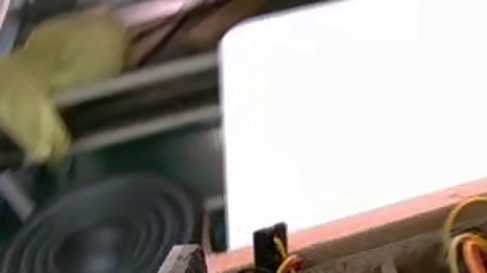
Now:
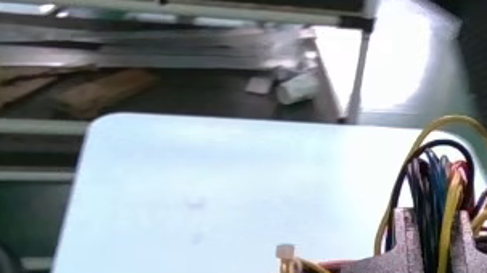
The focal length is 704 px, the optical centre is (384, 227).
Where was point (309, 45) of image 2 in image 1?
out of view
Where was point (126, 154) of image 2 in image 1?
[263, 59]
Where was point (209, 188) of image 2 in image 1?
[353, 69]
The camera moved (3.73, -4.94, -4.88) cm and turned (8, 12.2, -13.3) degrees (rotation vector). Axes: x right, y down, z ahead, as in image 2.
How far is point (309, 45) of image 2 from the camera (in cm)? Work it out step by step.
Same point in image 1: out of view, so can't triangulate
Depth by eye: about 186.7 cm
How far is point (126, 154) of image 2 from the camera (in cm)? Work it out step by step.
Same point in image 1: (263, 59)
Lens distortion: small
Corrected for the turn = (263, 59) rotated by (-8, -12.2, 13.3) degrees = (140, 112)
Shift in y = 112 - 154 = -42 px
Pixels from centre = 112 - 227 = -115 px
Depth = (focal length * move down - pixels from centre * move ahead) / shift = (704 * (-4.94) - (-115) * (-4.88)) / (-42) = (-3477.76 - 561.2) / (-42) = -4038.96 / (-42) = 96.2 cm
